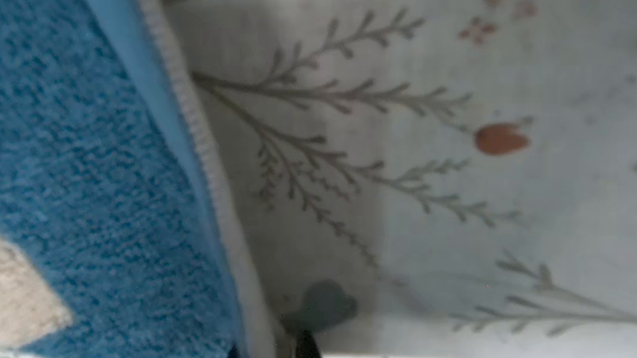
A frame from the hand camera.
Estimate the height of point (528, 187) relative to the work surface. approx. 0.0 cm
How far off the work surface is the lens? approx. 5.3 cm
